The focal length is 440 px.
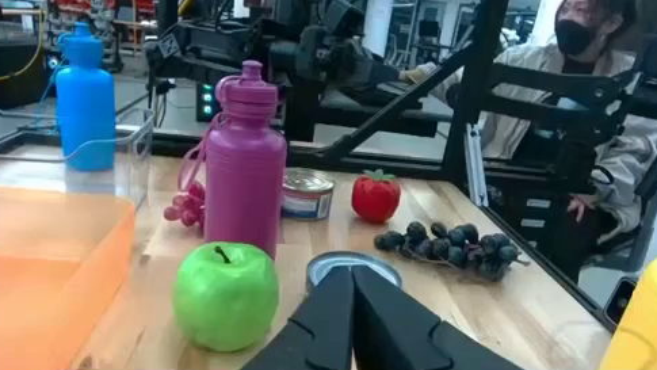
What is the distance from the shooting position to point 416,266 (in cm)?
48.5

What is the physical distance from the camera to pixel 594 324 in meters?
0.423

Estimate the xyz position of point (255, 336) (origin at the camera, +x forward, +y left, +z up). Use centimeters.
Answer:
(31.4, 5.4, -11.1)

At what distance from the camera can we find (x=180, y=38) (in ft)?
2.491

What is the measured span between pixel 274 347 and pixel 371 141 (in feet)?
2.909

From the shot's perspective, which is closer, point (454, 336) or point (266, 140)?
point (454, 336)

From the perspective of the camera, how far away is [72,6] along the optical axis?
459.2cm

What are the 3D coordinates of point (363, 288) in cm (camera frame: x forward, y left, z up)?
(9.0, -0.7, -2.1)

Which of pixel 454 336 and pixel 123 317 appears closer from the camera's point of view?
pixel 454 336

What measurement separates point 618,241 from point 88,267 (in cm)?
97.3

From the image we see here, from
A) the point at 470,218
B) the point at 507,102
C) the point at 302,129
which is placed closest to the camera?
the point at 470,218

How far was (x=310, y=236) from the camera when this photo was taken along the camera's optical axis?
52.2 centimetres

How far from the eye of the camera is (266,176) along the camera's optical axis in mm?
402

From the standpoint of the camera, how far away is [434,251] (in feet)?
1.595

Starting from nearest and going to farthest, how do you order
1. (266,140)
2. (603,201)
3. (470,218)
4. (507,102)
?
(266,140) → (470,218) → (507,102) → (603,201)

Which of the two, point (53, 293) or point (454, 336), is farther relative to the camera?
point (53, 293)

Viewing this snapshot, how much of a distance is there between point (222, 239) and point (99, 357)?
0.148 metres

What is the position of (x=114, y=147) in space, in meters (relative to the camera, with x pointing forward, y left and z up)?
(0.453, 0.226, 0.040)

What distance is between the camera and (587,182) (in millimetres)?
858

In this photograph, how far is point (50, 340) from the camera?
0.254 m

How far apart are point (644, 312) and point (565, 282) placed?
27.0cm

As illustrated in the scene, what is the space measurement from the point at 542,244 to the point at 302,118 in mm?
616

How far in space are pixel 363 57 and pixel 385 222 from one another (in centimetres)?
22.2
